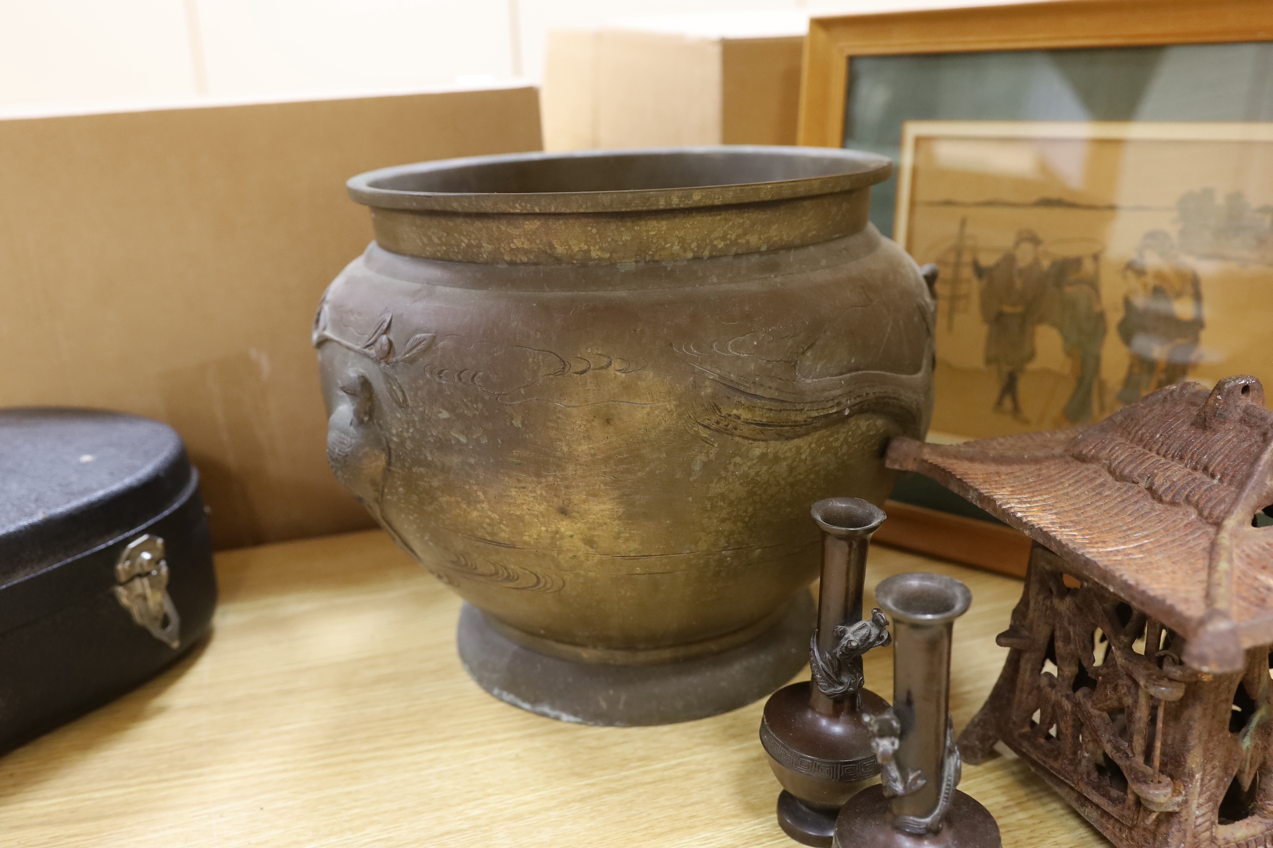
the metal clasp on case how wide ~28 mm
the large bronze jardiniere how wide ~280 mm
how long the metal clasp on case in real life ~58 mm
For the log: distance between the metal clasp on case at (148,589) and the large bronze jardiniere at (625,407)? ~298 mm
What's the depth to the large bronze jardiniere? ~602 mm
